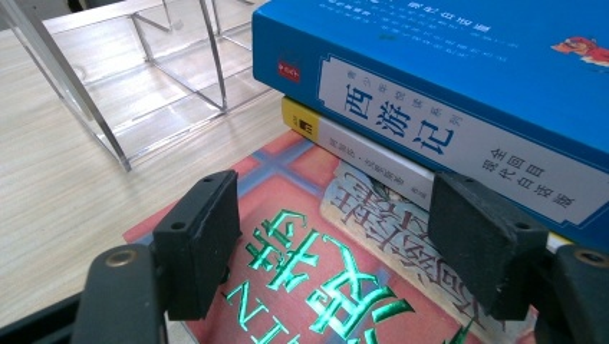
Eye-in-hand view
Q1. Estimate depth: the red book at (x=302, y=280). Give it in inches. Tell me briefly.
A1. The depth is 3.7 inches.

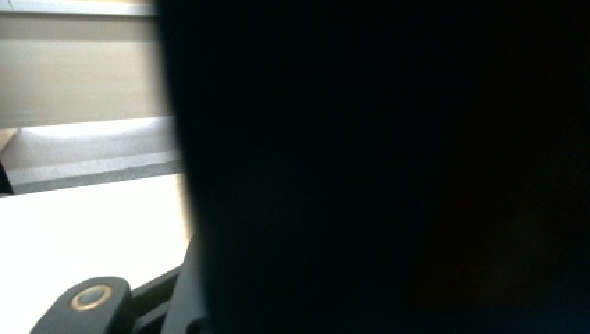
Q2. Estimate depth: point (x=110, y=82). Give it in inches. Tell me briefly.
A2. The depth is 45.4 inches.

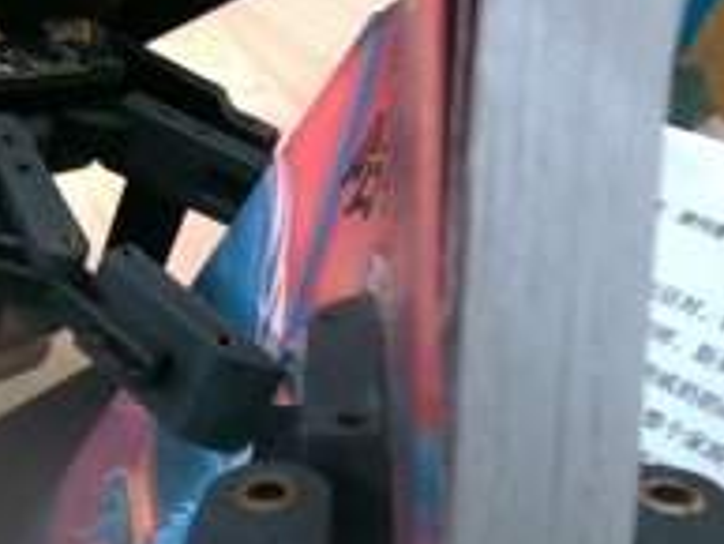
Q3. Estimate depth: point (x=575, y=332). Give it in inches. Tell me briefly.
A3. The depth is 2.0 inches.

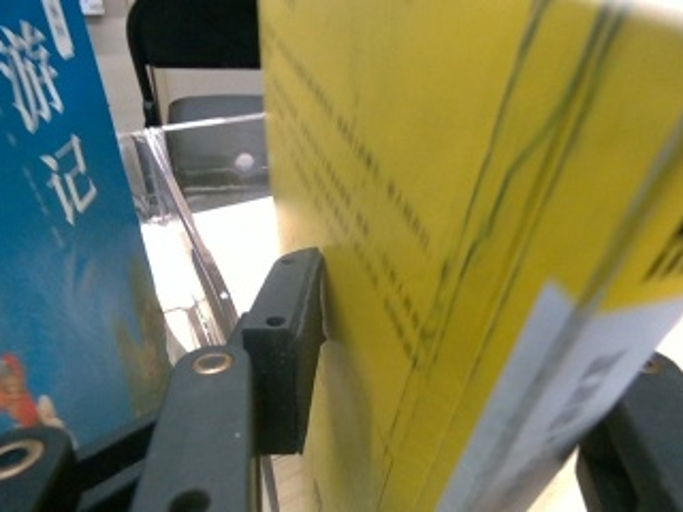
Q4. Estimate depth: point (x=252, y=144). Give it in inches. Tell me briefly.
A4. The depth is 8.6 inches.

